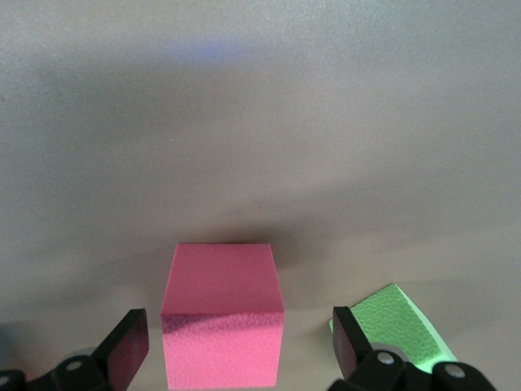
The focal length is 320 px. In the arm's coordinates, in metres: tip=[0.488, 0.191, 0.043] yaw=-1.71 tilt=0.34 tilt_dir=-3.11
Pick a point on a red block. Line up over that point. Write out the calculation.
Red block: at (221, 322)
Where the gripper would land: (241, 311)
Error right in the image: about -0.010 m
Error up in the image: about 0.005 m, after correcting for the viewing angle (in raw pixels, the point is below the landing spot)
Image right, in the arm's axes = (cos(yaw), sin(yaw)) = (cos(-1.71), sin(-1.71)) = (-0.139, -0.990)
Image up, in the arm's axes = (-sin(yaw), cos(yaw)) = (0.990, -0.139)
Move = error right * image right + error up * image up = -0.010 * (-0.139, -0.990) + 0.005 * (0.990, -0.139) = (0.006, 0.009) m
Goal = tip + move = (0.488, 0.191) + (0.006, 0.009) = (0.494, 0.200) m
Length of the move = sqrt(0.006^2 + 0.009^2) = 0.011 m
Already lined up (within 0.02 m)? 0.011 < 0.02, so yes
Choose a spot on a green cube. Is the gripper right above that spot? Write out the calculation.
Green cube: at (399, 322)
Where the gripper would land: (241, 311)
Error right in the image: about 0.102 m
Error up in the image: about -0.038 m
Image right, in the arm's axes = (cos(yaw), sin(yaw)) = (cos(-1.71), sin(-1.71)) = (-0.139, -0.990)
Image up, in the arm's axes = (-sin(yaw), cos(yaw)) = (0.990, -0.139)
Move = error right * image right + error up * image up = 0.102 * (-0.139, -0.990) + (-0.038) * (0.990, -0.139) = (-0.052, -0.096) m
Goal = tip + move = (0.488, 0.191) + (-0.052, -0.096) = (0.436, 0.095) m
Length of the move = sqrt((-0.052)^2 + (-0.096)^2) = 0.109 m
Lined up (within 0.02 m)? 0.109 >= 0.02, so no
